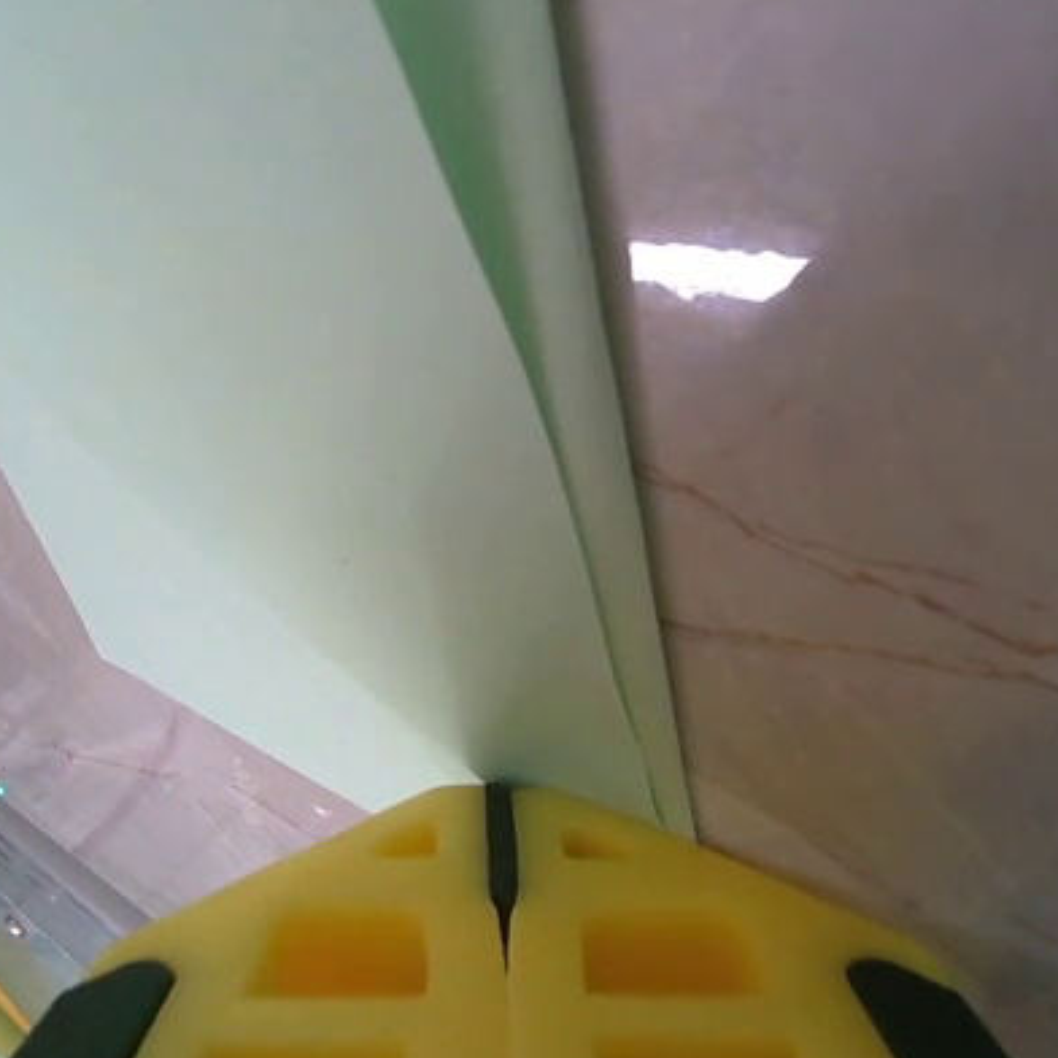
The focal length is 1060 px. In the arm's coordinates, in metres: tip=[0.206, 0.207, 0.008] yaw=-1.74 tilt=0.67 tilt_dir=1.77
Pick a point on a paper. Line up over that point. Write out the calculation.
Paper: pixel (416, 638)
Spot straight below the gripper: (527, 822)
Gap right in the picture ≈ -0.011 m
Gap up in the picture ≈ 0.018 m
Picture right, in the arm's axes = (cos(yaw), sin(yaw)) = (cos(-1.74), sin(-1.74)) = (-0.168, -0.986)
Picture up, in the arm's axes = (-sin(yaw), cos(yaw)) = (0.986, -0.168)
Move = gap right × picture right + gap up × picture up = -0.011 × (-0.168, -0.986) + 0.018 × (0.986, -0.168) = (0.020, 0.008) m
Goal = tip + move = (0.206, 0.207) + (0.020, 0.008) = (0.226, 0.215) m
Distance to move = √(0.020² + 0.008²) = 0.022 m
Lined up already (within 0.02 m)? 0.022 ≥ 0.02, so no
